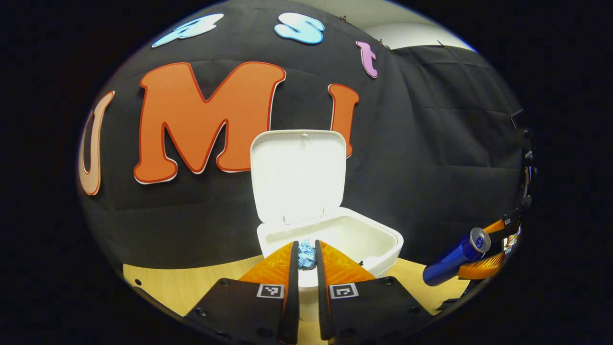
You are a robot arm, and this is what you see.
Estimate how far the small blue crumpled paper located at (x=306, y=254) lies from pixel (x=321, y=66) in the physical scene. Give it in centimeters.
52.9 centimeters
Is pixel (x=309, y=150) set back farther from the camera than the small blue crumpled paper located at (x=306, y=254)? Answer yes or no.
yes
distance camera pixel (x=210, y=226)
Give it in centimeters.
30.5 centimeters
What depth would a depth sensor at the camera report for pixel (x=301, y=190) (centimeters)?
27.7 centimeters
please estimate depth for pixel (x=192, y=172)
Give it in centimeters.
25.6 centimeters
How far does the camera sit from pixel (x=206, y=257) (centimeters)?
31.5 centimeters
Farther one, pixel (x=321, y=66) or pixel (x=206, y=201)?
pixel (x=321, y=66)
